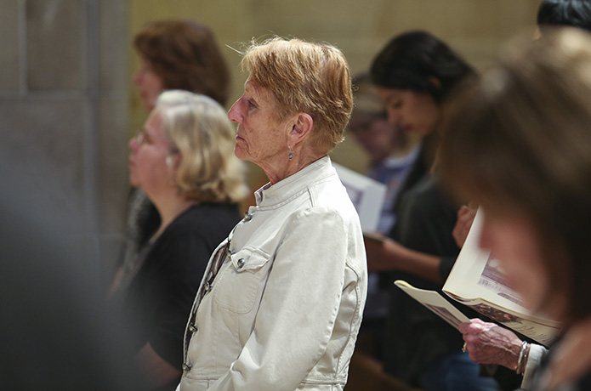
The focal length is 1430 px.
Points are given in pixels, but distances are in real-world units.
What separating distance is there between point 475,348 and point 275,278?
88 cm

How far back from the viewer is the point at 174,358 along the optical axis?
484cm

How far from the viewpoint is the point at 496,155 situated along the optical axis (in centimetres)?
175

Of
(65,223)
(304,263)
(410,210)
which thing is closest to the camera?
(65,223)

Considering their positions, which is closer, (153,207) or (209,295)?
(209,295)

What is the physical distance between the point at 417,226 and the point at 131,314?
1837 mm

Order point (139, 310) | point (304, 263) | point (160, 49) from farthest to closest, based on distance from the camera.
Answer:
point (160, 49), point (139, 310), point (304, 263)

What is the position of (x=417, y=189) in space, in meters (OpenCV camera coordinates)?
(0.51, -0.02, 6.05)

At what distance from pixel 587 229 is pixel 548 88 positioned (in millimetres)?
190

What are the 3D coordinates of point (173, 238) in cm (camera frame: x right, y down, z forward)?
(-45, 16, 525)

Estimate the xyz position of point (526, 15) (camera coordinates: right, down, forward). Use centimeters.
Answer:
(150, -116, 927)

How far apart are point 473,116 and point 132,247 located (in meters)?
4.92

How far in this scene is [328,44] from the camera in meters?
3.68

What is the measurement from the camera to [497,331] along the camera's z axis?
3.83 meters

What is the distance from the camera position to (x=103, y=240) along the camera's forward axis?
9.60m

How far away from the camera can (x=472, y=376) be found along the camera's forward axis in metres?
5.29

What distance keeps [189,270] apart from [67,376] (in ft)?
10.5

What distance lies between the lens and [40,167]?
246 cm

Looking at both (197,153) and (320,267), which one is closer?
(320,267)

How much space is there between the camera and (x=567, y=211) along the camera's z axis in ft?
5.39

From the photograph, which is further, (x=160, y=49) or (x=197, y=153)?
(x=160, y=49)

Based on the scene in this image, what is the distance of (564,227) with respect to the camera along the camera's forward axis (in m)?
1.66

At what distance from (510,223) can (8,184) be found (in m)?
0.71
